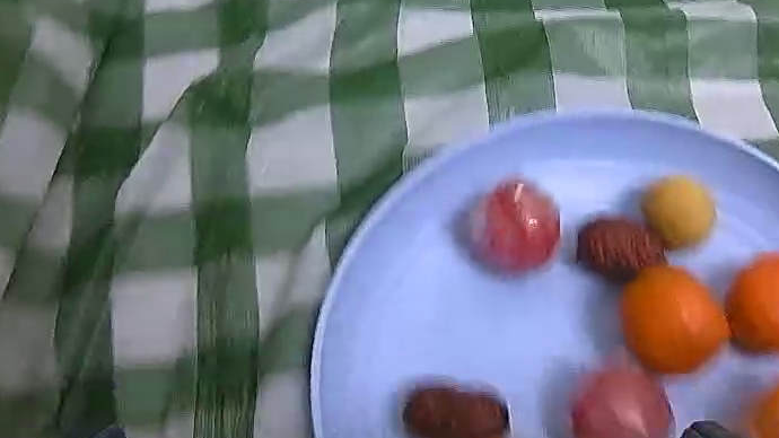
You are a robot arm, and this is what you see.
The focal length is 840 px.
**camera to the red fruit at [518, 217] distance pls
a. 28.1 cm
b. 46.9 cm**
a

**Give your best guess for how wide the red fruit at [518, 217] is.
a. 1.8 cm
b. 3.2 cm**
b

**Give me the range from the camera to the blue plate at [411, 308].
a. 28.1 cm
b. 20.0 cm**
a

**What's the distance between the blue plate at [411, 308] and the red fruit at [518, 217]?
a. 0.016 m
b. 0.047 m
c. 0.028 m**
b

